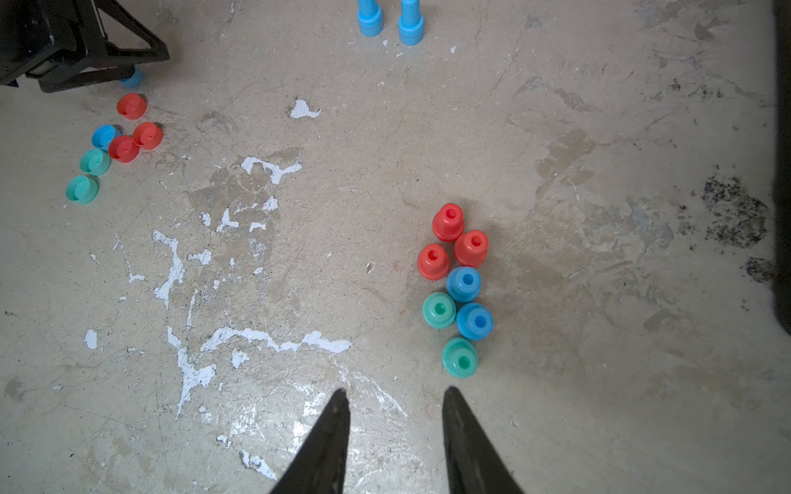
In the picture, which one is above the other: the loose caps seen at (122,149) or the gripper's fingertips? The loose caps seen at (122,149)
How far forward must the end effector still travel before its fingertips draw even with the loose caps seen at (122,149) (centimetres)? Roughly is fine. About 23 cm
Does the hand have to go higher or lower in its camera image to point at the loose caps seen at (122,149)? Up
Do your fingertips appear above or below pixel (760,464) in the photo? Above
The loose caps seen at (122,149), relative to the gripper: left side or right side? Left
